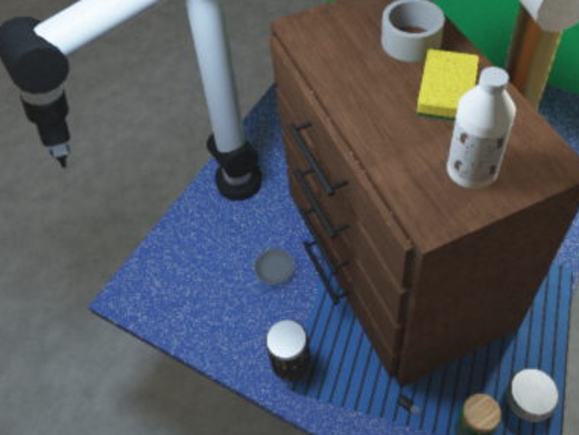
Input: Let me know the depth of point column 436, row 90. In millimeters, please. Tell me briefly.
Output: 860 mm, roughly.
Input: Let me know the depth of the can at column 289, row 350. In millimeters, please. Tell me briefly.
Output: 1088 mm, roughly.
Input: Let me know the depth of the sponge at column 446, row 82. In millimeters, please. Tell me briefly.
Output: 867 mm, roughly.
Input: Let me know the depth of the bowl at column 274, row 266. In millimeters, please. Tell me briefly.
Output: 1302 mm, roughly.
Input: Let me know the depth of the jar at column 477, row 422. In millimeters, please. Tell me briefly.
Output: 991 mm, roughly.
